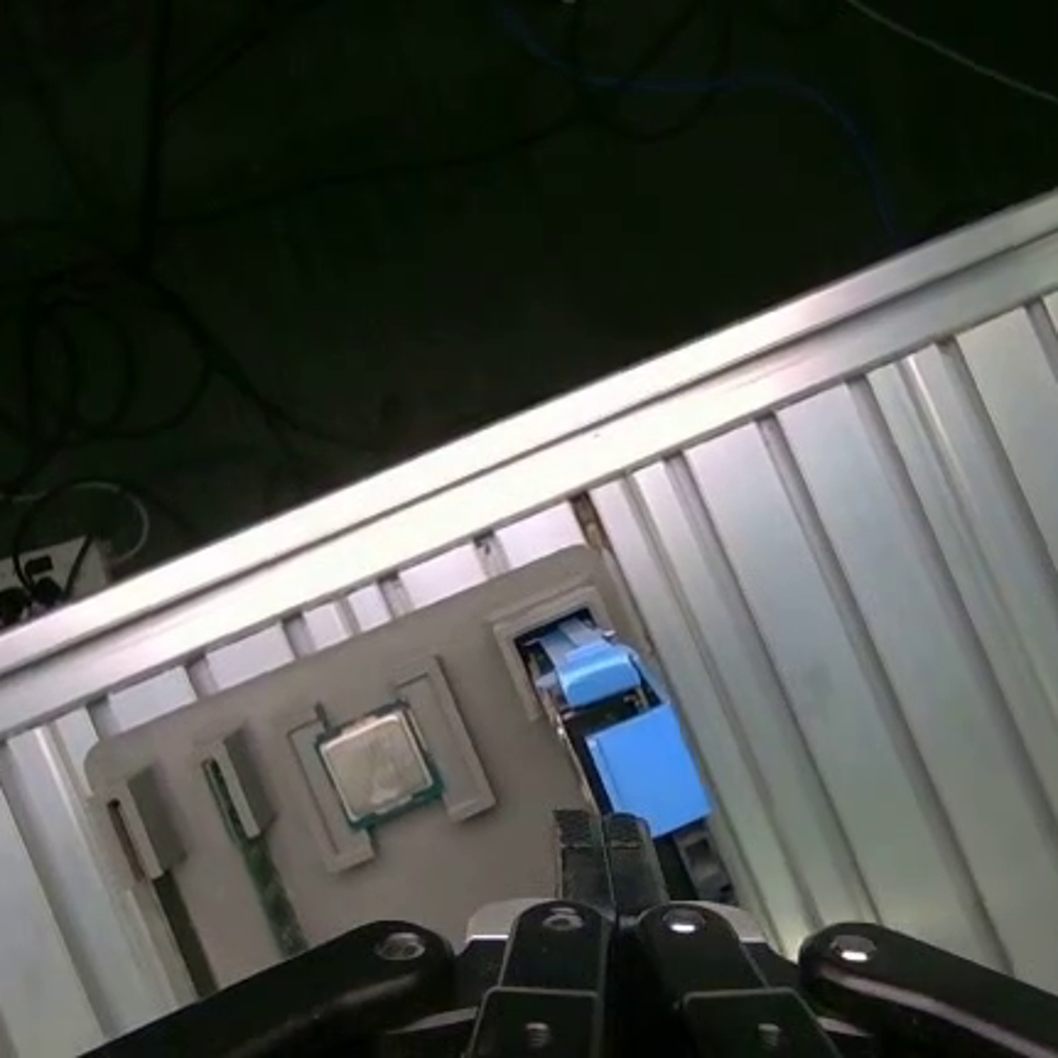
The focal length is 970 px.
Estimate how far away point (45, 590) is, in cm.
116.2
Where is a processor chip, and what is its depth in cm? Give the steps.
Pixel: (376, 762)
Edges: (359, 723), (397, 811)
Size in pixels = √((397 − 359)² + (811 − 723)²) = 96 px
True size ≈ 3.5 cm
Depth = focal length × true size / size in pixels = 970 × 3.5 / 96 = 35.4 cm
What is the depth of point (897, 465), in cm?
38.2
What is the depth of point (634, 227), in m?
1.219
